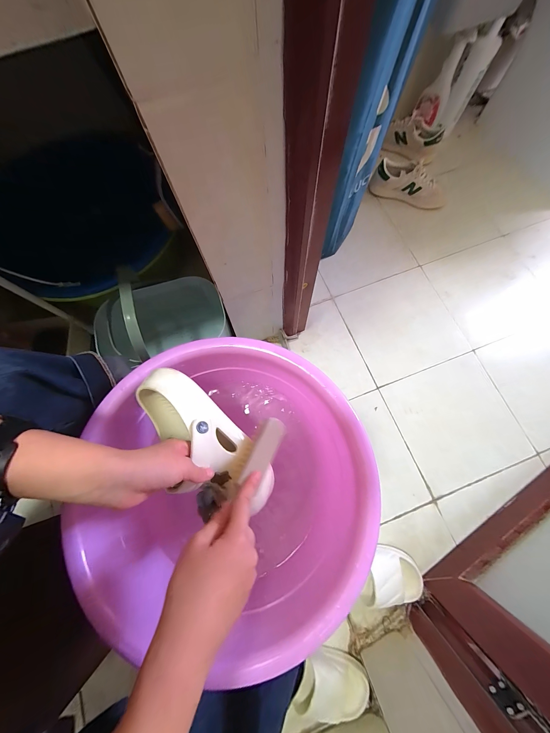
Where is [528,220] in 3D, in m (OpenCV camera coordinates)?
(0.846, -0.488, 0.840)

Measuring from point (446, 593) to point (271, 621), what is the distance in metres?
0.425

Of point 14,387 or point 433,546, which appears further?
point 433,546

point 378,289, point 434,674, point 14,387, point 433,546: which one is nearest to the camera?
point 14,387

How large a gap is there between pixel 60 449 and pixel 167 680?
0.190 m

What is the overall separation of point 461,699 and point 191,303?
0.905 m

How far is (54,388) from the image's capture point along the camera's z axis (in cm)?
33.6

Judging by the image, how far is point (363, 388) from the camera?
696 mm

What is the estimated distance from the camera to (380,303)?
758mm

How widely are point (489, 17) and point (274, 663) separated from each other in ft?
4.835

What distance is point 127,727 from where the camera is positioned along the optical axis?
16.0 cm

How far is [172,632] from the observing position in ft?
0.625

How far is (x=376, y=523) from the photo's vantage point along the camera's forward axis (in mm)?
315

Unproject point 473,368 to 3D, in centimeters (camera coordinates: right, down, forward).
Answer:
(55.5, 0.6, 70.3)

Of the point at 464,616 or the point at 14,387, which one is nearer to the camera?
the point at 14,387

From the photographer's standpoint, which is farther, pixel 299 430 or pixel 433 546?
pixel 433 546

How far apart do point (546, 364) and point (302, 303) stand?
0.750 metres

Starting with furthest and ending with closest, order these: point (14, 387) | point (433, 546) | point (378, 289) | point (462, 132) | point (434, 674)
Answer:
1. point (462, 132)
2. point (378, 289)
3. point (433, 546)
4. point (434, 674)
5. point (14, 387)

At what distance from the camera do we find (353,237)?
0.821 m

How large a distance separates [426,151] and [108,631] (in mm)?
1426

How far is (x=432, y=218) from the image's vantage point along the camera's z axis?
0.826 metres

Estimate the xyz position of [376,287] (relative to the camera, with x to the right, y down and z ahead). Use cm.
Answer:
(31.2, -24.4, 77.6)

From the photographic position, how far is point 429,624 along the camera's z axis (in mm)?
511
